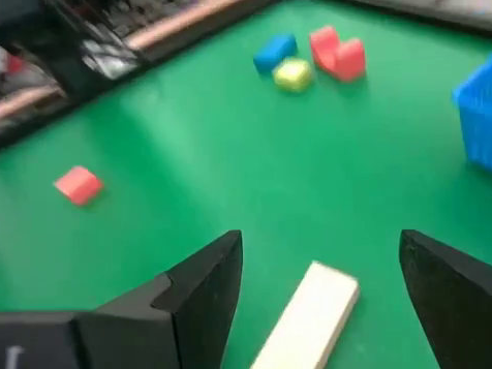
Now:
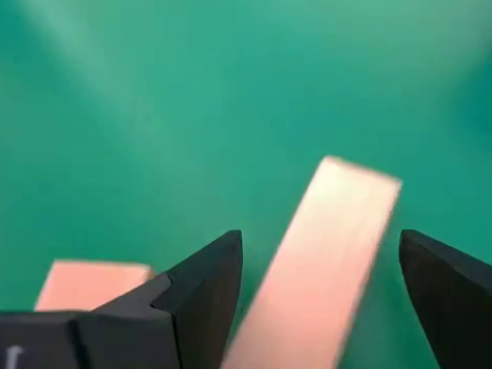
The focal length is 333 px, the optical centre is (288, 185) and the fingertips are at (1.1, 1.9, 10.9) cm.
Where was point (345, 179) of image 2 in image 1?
[324, 275]
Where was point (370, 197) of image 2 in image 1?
[338, 289]
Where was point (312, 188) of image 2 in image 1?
[303, 280]
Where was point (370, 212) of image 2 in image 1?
[338, 299]
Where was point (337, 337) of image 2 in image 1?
out of view
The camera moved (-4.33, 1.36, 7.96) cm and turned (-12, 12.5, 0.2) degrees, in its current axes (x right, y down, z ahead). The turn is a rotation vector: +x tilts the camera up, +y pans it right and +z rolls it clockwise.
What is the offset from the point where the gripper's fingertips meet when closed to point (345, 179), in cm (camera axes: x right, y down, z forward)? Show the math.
Match in image 1: (324, 275)
Lens distortion: small
Corrected for the turn = (324, 275) rotated by (12, -12.5, -0.2) degrees = (251, 203)
Shift in x = 251 - 345 = -94 px
Pixels from centre = 251 - 288 = -37 px
Depth = (focal length * move right - pixels from centre * move ahead) / shift = (333 * (-4.33) - (-37) * 7.96) / (-94) = (-1441.89 - (-294.52)) / (-94) = -1147.37 / (-94) = 12.2 cm
Right of the camera = (x - centre x) * depth / focal length = (345 - 288) * 12.2 / 333 = 2.1 cm
Down from the camera = (y - centre y) * depth / focal length = (179 - 185) * 12.2 / 333 = -0.2 cm
From the fingertips = (right, down, depth) - fingertips = (2.1, -0.2, 12.2) - (1.1, 1.9, 10.9) = (1.0, -2.1, 1.3) cm
Between the fingers? no
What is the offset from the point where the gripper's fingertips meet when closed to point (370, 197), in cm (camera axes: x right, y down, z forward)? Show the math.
Match in image 1: (338, 289)
Lens distortion: small
Corrected for the turn = (338, 289) rotated by (12, -12.5, -0.2) degrees = (264, 215)
Shift in x = 264 - 370 = -106 px
Pixels from centre = 264 - 288 = -24 px
Depth = (focal length * move right - pixels from centre * move ahead) / shift = (333 * (-4.33) - (-24) * 7.96) / (-106) = (-1441.89 - (-191.04)) / (-106) = -1250.85 / (-106) = 11.8 cm
Right of the camera = (x - centre x) * depth / focal length = (370 - 288) * 11.8 / 333 = 2.9 cm
Down from the camera = (y - centre y) * depth / focal length = (197 - 185) * 11.8 / 333 = 0.4 cm
From the fingertips = (right, down, depth) - fingertips = (2.9, 0.4, 11.8) - (1.1, 1.9, 10.9) = (1.8, -1.5, 0.9) cm
Between the fingers? maybe
